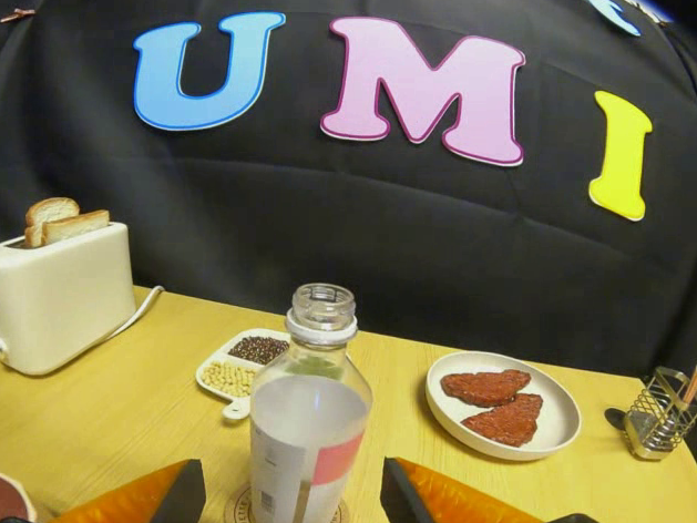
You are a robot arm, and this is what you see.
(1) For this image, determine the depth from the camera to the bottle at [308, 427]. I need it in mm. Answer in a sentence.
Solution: The bottle at [308, 427] sits 131 mm from the camera.
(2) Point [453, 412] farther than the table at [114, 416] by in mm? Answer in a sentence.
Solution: Along the optical axis, point [453, 412] lies beyond the table at [114, 416] by 88 mm.
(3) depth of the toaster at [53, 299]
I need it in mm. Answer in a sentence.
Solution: The distance from the camera to the toaster at [53, 299] comes out to 302 mm.
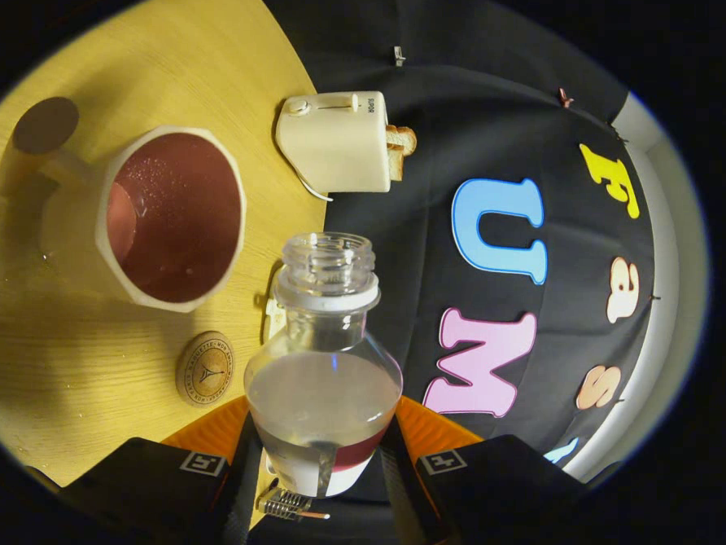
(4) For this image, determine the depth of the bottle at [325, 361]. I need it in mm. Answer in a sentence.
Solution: The bottle at [325, 361] sits 85 mm from the camera.
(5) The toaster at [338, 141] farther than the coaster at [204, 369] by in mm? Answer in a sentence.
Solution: Along the optical axis, the toaster at [338, 141] lies beyond the coaster at [204, 369] by 89 mm.
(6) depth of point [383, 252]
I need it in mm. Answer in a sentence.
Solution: The distance from the camera to point [383, 252] comes out to 675 mm.
